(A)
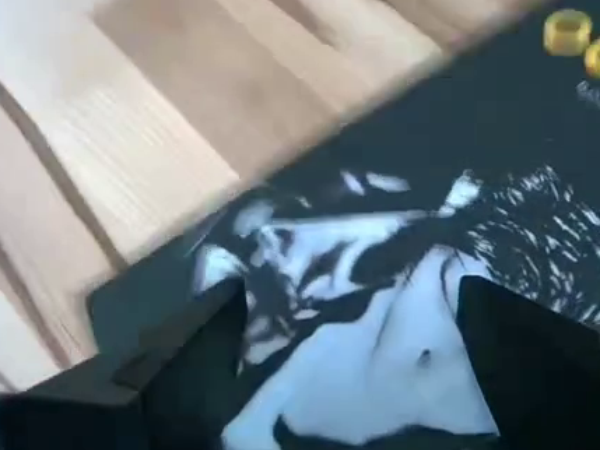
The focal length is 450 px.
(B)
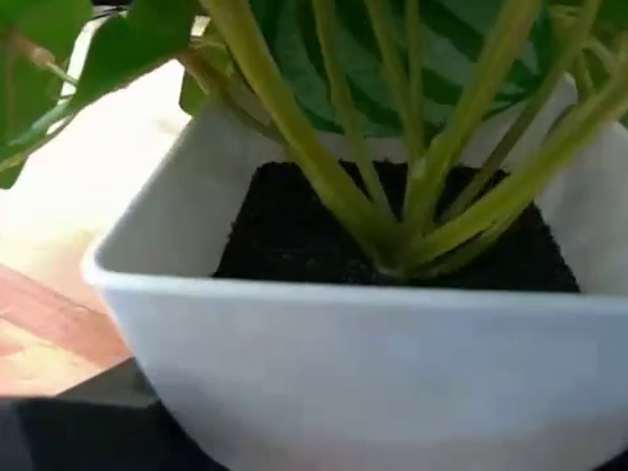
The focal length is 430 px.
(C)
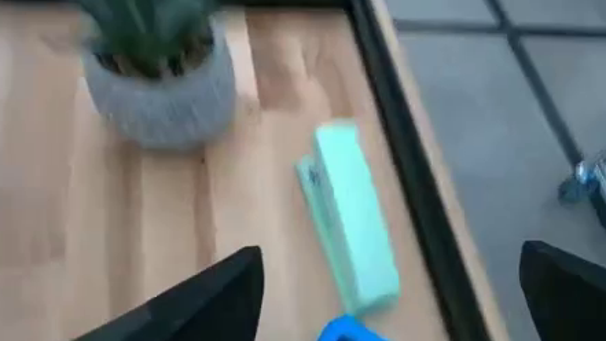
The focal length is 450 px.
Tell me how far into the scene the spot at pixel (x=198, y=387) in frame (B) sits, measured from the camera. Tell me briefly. It's 57 millimeters away.
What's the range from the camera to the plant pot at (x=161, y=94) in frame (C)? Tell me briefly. The depth is 299 millimeters.
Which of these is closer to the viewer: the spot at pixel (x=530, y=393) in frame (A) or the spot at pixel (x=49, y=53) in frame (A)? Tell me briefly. The nearer one is the spot at pixel (x=530, y=393) in frame (A).
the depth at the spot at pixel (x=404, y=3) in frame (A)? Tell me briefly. Maybe 175 millimeters.
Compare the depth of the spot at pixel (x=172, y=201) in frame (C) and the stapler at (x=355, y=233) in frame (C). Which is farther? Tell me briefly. The spot at pixel (x=172, y=201) in frame (C) is further.
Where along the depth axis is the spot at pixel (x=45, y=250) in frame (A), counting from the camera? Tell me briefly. The spot at pixel (x=45, y=250) in frame (A) sits about 156 millimeters away.
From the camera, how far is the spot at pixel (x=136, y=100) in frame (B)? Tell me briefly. I'd estimate 269 millimeters.
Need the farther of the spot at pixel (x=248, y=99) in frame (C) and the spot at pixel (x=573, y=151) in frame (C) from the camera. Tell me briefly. The spot at pixel (x=573, y=151) in frame (C) is deeper.
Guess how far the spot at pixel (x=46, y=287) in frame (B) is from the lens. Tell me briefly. Its depth is about 149 millimeters.
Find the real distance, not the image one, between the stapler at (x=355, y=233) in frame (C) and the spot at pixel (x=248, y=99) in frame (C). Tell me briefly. Close to 165 millimeters.
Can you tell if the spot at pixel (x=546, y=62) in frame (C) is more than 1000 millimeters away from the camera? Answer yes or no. yes
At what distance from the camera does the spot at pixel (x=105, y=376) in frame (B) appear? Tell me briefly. That's 63 millimeters.
